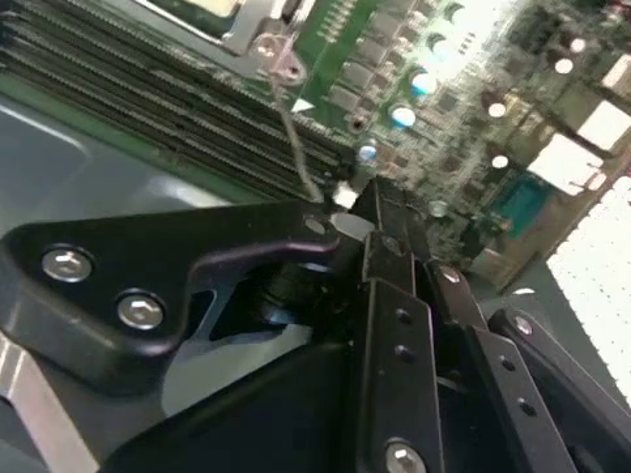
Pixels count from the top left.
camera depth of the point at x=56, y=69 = 20.4 centimeters
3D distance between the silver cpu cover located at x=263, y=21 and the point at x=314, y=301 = 11.9 centimeters
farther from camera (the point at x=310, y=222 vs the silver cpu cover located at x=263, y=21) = the silver cpu cover located at x=263, y=21
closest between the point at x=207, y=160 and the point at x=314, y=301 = the point at x=314, y=301
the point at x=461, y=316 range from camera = 10.5 centimeters
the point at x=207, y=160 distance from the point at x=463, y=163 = 10.8 centimeters
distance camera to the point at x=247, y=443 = 6.4 centimeters
